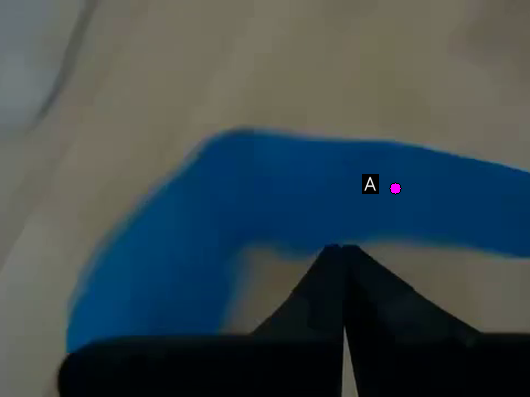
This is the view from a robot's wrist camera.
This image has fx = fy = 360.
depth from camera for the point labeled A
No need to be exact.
Estimated at 16 centimeters.
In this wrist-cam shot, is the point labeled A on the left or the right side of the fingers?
Right, as far as I can tell.
